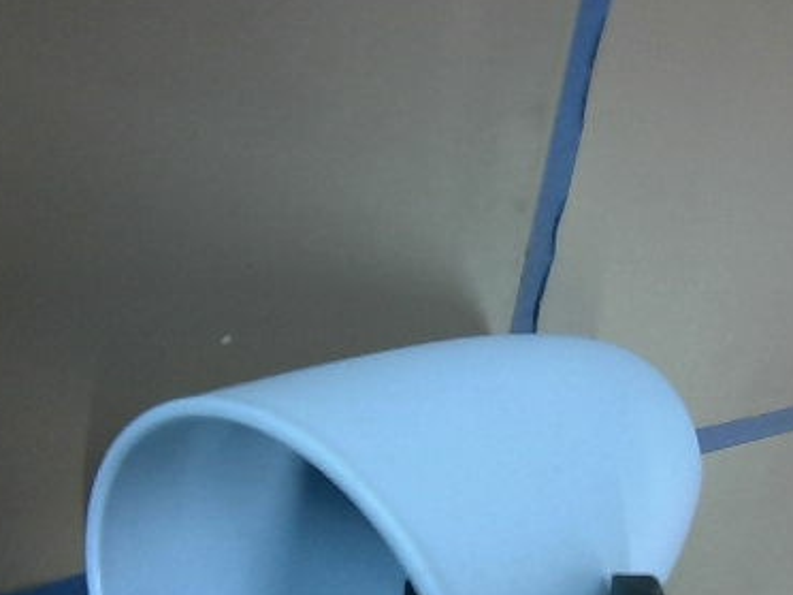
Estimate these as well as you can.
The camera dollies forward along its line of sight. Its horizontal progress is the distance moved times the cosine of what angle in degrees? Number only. 48
